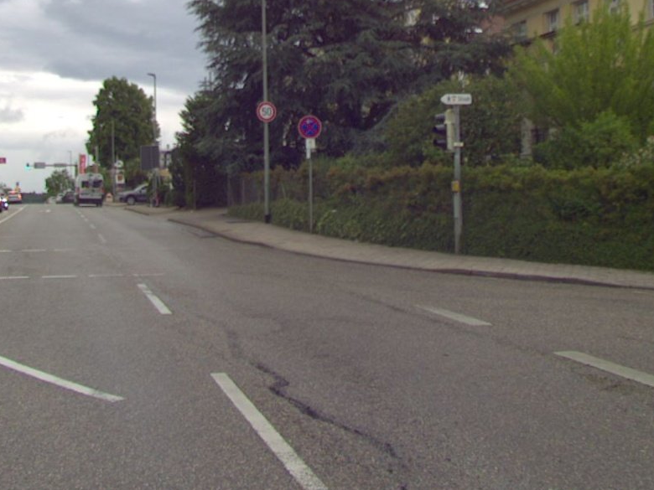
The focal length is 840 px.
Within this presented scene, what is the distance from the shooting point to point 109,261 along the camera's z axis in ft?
49.6

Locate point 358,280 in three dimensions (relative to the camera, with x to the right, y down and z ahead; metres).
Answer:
(0.45, 0.50, 12.75)

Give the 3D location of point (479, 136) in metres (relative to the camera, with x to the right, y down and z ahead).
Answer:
(3.49, -2.44, 19.44)

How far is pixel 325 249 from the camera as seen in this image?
18.3 metres

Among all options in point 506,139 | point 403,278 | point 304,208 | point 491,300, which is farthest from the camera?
point 304,208

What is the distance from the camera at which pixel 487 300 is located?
10.8m

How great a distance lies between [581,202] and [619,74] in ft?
17.4

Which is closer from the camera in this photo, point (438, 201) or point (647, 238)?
point (647, 238)

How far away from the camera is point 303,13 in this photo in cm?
2884

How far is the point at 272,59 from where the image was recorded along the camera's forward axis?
92.9ft

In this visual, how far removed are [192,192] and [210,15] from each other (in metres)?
12.4

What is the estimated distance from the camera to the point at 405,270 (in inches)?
585

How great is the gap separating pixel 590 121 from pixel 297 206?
27.4 feet

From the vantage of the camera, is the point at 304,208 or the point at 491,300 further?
the point at 304,208

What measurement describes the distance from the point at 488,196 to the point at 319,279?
552 cm

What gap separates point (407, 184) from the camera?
20197mm

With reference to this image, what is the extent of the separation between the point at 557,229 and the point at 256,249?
6480 millimetres

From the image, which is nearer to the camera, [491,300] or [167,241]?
[491,300]

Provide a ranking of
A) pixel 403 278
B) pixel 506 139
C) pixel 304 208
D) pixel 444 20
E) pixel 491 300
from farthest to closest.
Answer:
pixel 444 20
pixel 304 208
pixel 506 139
pixel 403 278
pixel 491 300

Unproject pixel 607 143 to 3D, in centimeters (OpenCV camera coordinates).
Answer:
(596, -214, 1827)

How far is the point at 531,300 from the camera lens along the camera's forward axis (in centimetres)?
1078

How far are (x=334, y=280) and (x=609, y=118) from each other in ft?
29.2

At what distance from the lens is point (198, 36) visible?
34450 mm
